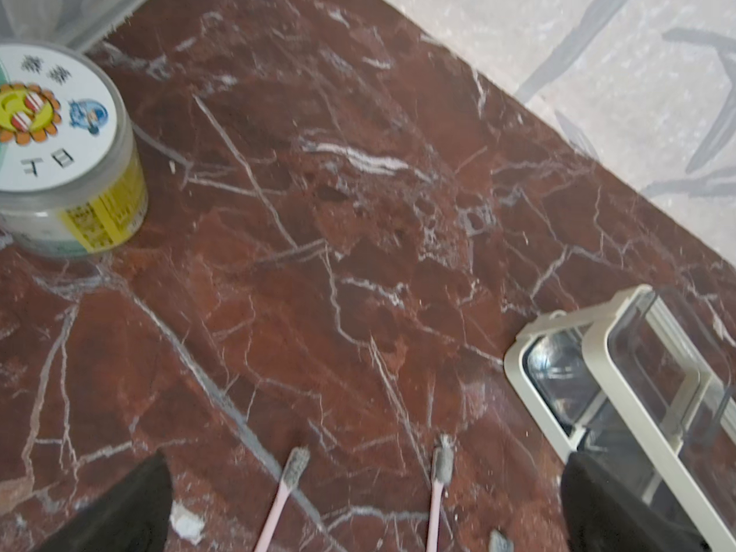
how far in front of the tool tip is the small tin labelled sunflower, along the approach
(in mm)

125

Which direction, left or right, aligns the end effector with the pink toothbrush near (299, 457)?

left

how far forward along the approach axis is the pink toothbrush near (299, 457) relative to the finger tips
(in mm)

107

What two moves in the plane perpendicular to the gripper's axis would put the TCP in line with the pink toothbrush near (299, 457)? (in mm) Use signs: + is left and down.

[42, 136]

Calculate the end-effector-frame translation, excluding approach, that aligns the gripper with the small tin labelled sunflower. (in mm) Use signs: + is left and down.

[160, -57]

